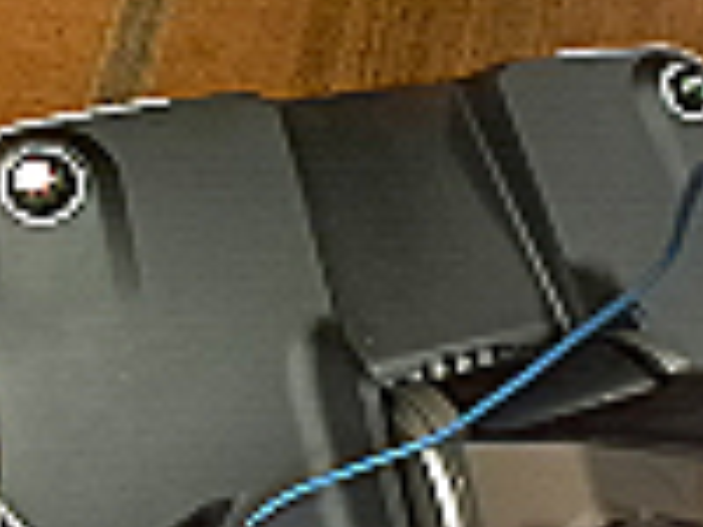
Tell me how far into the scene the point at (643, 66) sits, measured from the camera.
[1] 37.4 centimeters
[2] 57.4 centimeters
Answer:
2
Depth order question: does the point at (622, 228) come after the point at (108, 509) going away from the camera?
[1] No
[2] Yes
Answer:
2
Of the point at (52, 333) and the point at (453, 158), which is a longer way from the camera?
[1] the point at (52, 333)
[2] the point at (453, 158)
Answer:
2
